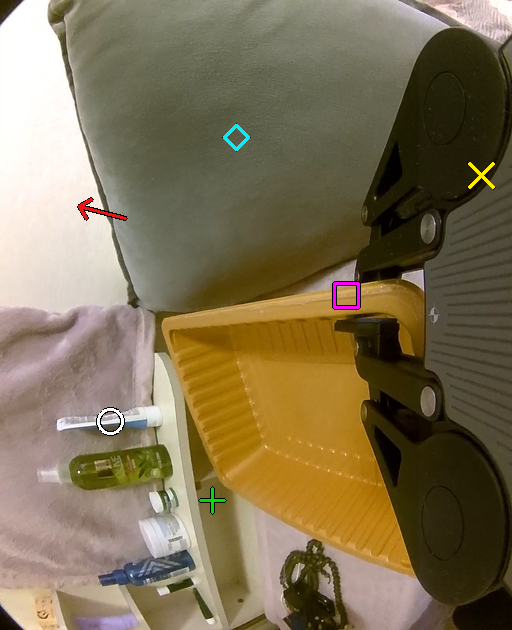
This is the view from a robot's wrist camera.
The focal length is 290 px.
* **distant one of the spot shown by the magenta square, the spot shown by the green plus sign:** spot shown by the green plus sign
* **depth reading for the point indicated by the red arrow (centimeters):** 36.1
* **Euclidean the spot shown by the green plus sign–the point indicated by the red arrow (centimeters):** 51.2
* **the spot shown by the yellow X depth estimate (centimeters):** 3.7
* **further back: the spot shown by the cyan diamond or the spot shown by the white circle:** spot shown by the white circle
